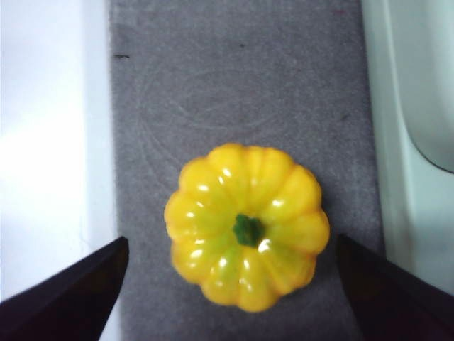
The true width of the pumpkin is 7.2 cm.
